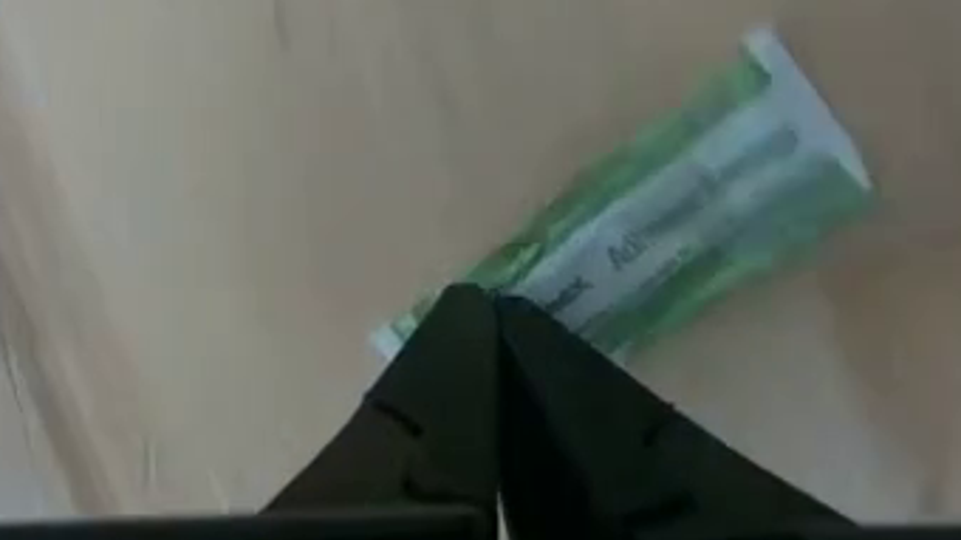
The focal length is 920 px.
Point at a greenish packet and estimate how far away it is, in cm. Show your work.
Pixel: (733, 182)
Edge pixels: (613, 150), (728, 290)
Size in pixels = √((728 − 613)² + (290 − 150)²) = 181 px
Actual size ≈ 2.0 cm
Distance = focal length × actual size ÷ size in pixels = 920 × 2.0 ÷ 181 = 10.2 cm
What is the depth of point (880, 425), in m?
0.11
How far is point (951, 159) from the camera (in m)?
0.10
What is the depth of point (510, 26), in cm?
11.4
